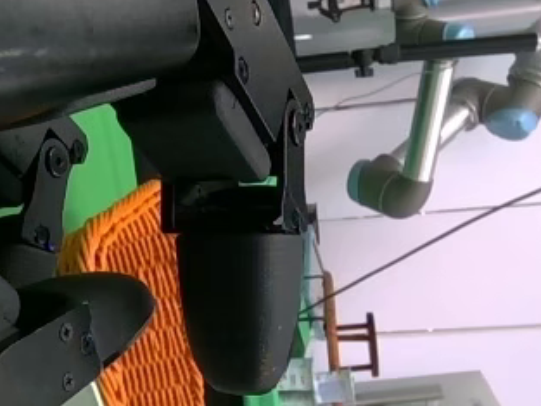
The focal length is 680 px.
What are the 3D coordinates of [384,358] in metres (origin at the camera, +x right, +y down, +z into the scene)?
(0.372, 0.512, 2.238)

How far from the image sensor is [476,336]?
86.12 inches

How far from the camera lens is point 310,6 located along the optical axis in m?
1.555

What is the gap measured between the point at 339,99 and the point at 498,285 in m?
0.764

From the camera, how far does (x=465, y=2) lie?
5.281 feet

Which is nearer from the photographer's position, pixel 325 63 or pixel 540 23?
pixel 325 63

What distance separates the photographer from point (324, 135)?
2113mm

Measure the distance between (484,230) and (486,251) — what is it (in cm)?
6.5

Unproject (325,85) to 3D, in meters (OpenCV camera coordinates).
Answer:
(0.161, -0.349, 2.067)

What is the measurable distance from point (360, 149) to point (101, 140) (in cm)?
160.6

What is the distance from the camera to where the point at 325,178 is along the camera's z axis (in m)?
2.164

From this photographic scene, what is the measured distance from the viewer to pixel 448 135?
179.5 centimetres

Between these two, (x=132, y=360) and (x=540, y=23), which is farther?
(x=540, y=23)

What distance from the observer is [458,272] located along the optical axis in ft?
7.102

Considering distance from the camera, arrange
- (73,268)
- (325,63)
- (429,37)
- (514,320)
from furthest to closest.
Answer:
(514,320), (429,37), (325,63), (73,268)

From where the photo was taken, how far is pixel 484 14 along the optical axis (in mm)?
1736

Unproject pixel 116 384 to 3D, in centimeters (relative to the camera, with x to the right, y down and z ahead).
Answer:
(-7.9, 9.3, 33.8)

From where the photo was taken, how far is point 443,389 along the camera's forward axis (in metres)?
1.718

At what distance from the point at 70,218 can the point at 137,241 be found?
2.15 inches

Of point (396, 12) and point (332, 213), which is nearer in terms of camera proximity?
point (396, 12)

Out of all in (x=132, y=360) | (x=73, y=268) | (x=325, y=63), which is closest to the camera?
(x=73, y=268)

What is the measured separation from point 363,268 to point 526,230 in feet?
1.671

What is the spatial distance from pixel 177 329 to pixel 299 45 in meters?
1.350
